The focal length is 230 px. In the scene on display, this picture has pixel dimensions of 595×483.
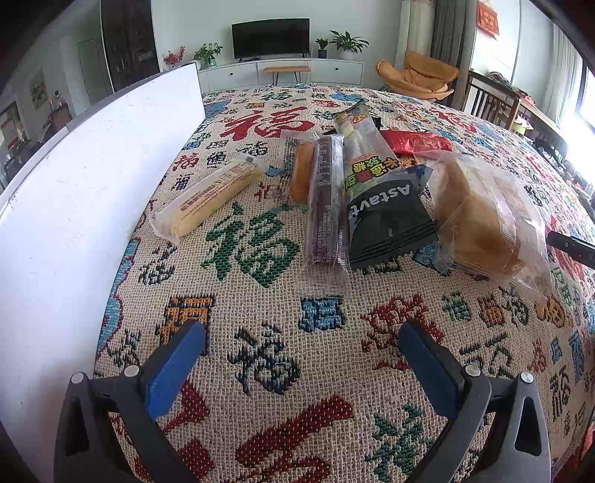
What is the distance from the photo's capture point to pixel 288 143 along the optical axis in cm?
22.2

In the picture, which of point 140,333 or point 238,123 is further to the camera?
point 238,123

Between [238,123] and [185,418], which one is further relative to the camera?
[238,123]

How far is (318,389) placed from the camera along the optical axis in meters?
0.093

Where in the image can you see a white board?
(74,208)

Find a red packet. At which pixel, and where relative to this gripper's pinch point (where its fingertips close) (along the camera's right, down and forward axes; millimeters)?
(417, 143), offset (122, -152, 67)

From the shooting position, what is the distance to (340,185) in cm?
13.6

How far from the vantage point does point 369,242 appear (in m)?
0.109

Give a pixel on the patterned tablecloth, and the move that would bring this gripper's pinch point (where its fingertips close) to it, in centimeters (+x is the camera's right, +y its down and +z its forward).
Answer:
[260,327], offset (-2.0, 0.2, -1.8)

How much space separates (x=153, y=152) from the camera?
17.1cm

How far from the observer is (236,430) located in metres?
0.080

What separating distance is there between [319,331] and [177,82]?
29.8cm

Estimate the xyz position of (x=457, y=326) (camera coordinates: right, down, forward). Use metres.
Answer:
(0.093, 0.042, 0.108)

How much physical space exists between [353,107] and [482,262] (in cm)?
20.0

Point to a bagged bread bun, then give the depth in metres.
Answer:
(480, 219), 0.102 metres

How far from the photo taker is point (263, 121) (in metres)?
0.268

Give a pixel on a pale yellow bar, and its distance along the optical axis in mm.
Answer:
[208,197], 150 mm

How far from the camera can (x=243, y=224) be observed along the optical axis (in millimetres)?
155

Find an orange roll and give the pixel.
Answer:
[300,171]

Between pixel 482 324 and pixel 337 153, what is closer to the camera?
pixel 482 324

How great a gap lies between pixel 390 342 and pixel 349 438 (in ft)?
0.175

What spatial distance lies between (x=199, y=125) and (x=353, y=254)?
305mm

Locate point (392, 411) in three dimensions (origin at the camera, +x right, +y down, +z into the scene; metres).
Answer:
(0.043, 0.074, 0.085)
